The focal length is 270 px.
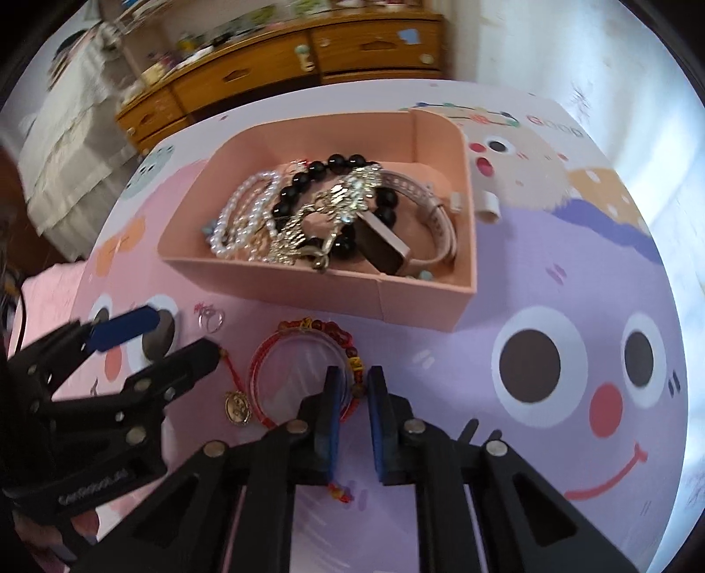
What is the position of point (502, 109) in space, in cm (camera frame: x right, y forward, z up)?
(17.1, 21.3, 22.3)

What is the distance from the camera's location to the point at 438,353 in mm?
131

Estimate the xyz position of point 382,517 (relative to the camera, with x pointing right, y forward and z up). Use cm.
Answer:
(1.4, 10.2, -10.6)

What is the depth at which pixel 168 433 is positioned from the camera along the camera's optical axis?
0.133m

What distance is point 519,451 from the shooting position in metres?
0.103

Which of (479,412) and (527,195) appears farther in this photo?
(527,195)

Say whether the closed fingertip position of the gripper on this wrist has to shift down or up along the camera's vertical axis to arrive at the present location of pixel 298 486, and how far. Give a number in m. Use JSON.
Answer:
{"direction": "down", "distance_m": 0.058}

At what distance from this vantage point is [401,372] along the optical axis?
13.0cm

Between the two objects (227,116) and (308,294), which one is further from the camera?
(227,116)

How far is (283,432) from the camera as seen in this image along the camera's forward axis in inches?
2.94

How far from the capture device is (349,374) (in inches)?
5.10

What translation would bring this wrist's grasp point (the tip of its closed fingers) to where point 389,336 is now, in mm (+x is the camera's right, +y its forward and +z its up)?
(17, 9, 20)

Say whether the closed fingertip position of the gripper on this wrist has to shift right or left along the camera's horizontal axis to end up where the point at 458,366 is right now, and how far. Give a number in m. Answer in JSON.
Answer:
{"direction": "right", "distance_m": 0.052}

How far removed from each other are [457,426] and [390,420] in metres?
0.055

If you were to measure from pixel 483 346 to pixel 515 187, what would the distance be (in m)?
0.130

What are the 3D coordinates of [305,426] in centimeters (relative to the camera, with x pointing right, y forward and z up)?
(-1.5, 7.9, -3.9)

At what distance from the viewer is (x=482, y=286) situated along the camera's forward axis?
0.461 feet

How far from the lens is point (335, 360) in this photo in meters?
0.137

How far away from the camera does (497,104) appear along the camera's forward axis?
0.217 metres

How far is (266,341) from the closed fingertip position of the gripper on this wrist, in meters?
0.054

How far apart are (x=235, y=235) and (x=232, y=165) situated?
6.5 cm

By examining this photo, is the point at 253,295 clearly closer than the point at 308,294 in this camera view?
No

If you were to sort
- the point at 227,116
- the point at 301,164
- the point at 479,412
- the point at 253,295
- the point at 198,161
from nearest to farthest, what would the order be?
the point at 479,412 < the point at 253,295 < the point at 301,164 < the point at 198,161 < the point at 227,116

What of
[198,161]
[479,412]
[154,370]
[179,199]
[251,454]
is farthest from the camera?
[198,161]

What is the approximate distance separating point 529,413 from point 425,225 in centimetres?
12.5

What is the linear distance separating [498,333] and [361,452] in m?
0.093

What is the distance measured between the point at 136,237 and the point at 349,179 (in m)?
0.257
